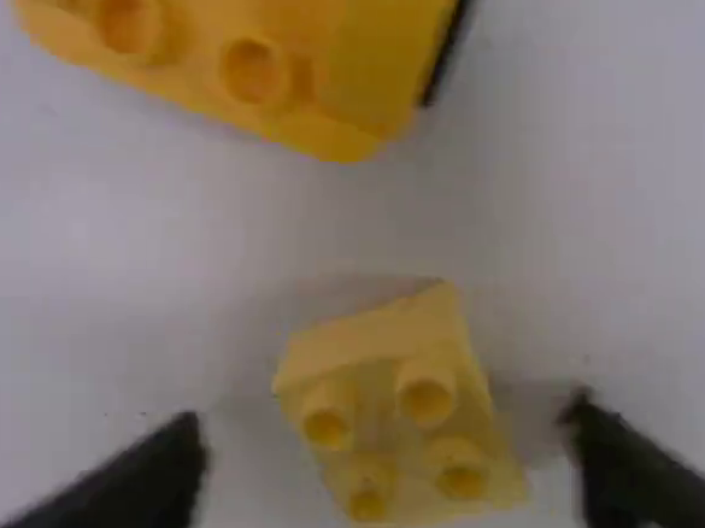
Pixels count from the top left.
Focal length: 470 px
Work out how far the gripper fingertips are from the pale yellow four-stud block at x=398, y=414. Answer in centimeters. Answer in a sentence.
Answer:
Distance is 2.5 centimetres.
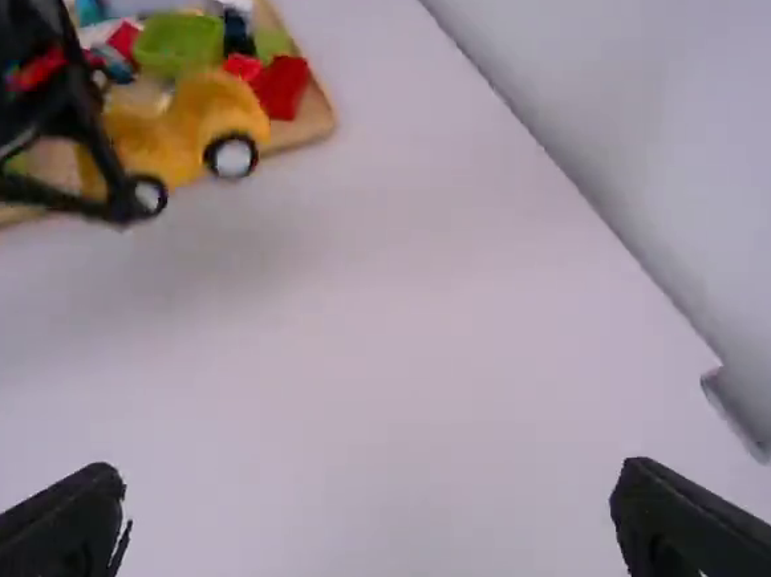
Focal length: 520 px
Work out how far the gripper fingertips are from the red block at x=283, y=86. Answer in centimeters. Answer in a sentence.
Answer:
Distance is 43.9 centimetres.
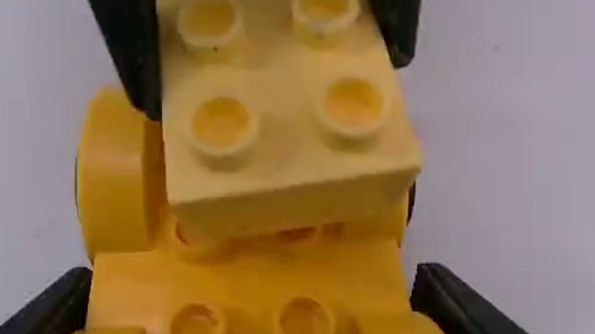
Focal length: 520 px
Work out how far the gripper fingertips are from the block at x=284, y=93. Answer in centimeters. Answer in a sentence.
Answer:
Distance is 4.4 centimetres.
